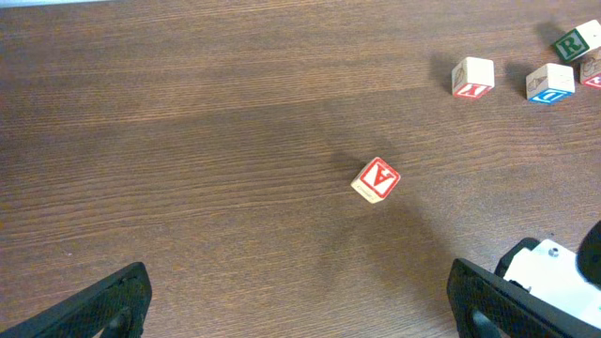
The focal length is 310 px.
If the camera panned left, would the blue-marked cube seen at (549, 83)'s distance from the centre of the view grow? Answer: yes
If this photo were flipped upside down, would the blue-marked cube seen at (549, 83) appear above the red-lettered block seen at (377, 179)? Answer: no
Reading the image from its top edge downward, does the red-lettered block seen at (377, 179) come before the blue-marked cube seen at (549, 83)? Answer: no
Does the blue-marked cube seen at (549, 83) come after or before the image centre in a right-to-left scan? Answer: before
